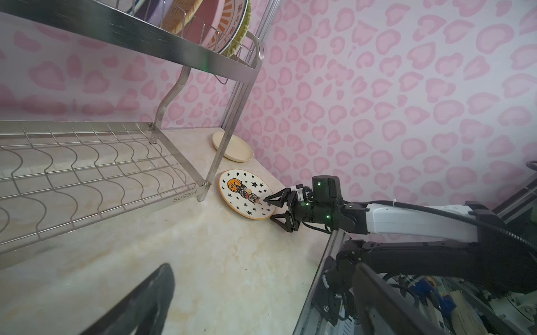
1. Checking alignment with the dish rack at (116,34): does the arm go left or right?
Left
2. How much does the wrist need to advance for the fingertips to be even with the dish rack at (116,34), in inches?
6 inches
